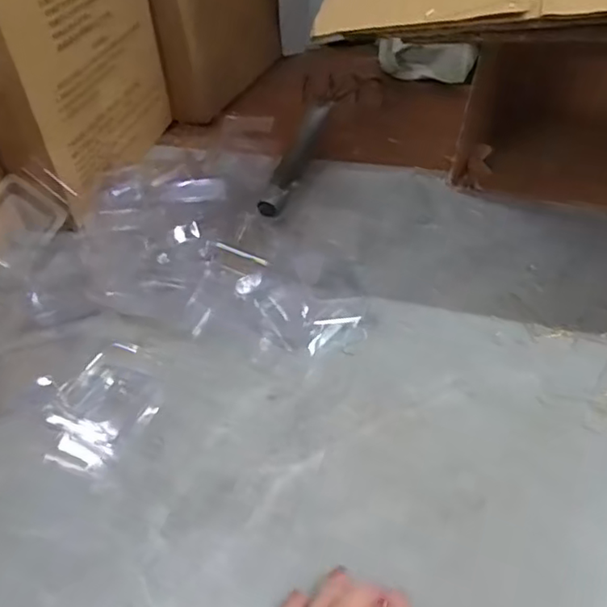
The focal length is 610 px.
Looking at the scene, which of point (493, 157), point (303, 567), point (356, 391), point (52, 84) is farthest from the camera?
point (493, 157)

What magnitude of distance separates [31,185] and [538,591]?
22.80 inches

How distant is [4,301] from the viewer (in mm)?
596

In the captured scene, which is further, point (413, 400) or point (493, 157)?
point (493, 157)

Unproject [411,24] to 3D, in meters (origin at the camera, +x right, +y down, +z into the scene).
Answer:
(0.082, -0.215, 0.469)

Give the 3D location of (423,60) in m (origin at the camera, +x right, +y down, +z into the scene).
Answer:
(0.175, -0.361, 0.906)

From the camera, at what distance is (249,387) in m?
0.50

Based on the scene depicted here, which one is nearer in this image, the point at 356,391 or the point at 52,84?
the point at 356,391

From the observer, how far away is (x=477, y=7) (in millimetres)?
458

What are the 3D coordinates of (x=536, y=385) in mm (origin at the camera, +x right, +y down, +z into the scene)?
(175, 61, 485)

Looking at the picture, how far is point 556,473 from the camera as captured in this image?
1.424 feet

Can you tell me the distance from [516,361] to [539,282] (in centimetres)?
10.3

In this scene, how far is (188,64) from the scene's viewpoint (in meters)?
0.82

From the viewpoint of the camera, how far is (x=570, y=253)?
0.60 meters

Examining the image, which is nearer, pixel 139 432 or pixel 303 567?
pixel 303 567

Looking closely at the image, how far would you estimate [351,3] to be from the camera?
509 mm

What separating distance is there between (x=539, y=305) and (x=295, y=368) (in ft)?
0.72

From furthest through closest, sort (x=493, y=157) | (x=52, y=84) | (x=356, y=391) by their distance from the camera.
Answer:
1. (x=493, y=157)
2. (x=52, y=84)
3. (x=356, y=391)

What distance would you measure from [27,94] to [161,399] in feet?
1.09

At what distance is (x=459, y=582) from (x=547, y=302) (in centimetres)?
26.4

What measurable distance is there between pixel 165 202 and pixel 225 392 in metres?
0.24

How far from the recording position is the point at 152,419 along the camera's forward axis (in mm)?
490

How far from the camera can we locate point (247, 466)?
1.465ft
